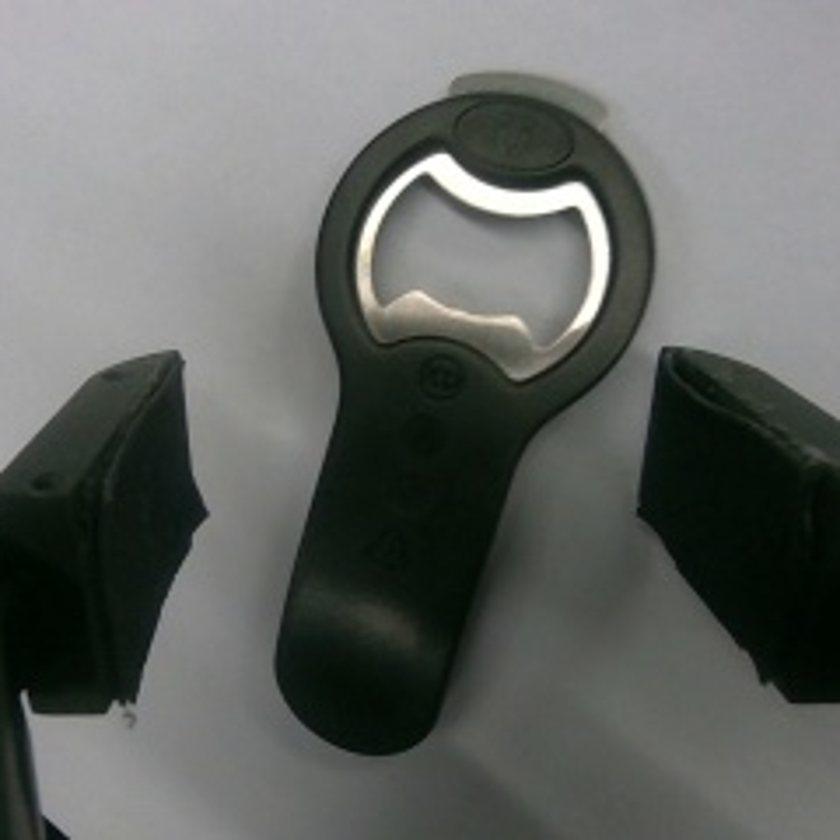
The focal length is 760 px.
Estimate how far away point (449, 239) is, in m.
0.109
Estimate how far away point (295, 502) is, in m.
0.119
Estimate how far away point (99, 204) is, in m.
0.125
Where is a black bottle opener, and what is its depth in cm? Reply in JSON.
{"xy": [453, 383], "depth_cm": 10.3}
